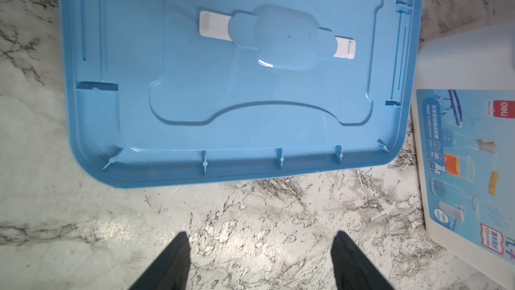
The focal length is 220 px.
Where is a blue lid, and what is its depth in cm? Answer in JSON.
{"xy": [241, 33], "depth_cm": 18.9}
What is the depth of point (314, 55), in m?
0.220
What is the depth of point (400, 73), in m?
0.266
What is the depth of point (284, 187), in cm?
23.3
